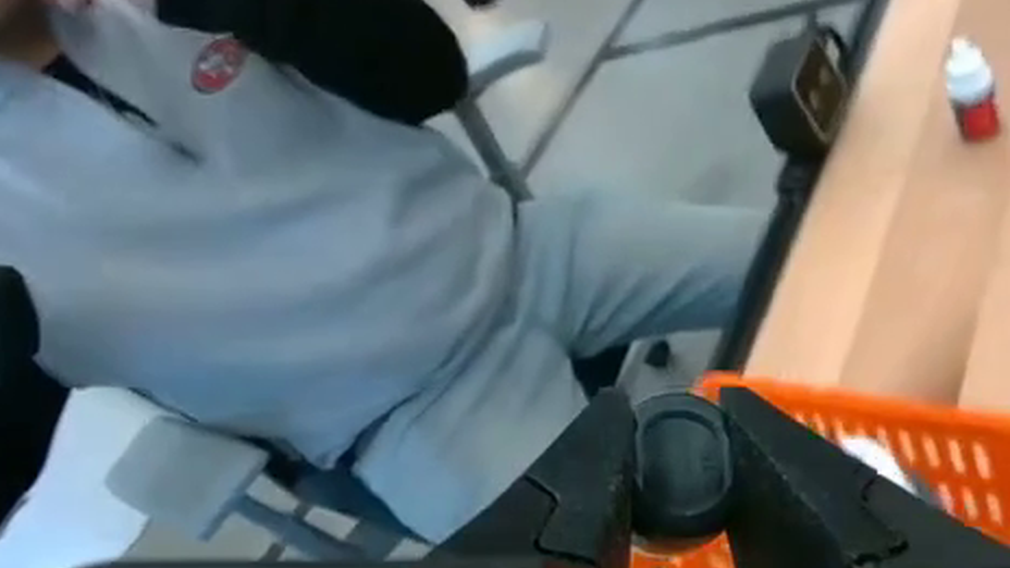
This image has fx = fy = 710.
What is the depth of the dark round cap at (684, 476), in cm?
9.2
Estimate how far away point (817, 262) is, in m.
0.34
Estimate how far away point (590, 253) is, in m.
0.85
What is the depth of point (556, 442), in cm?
8.3
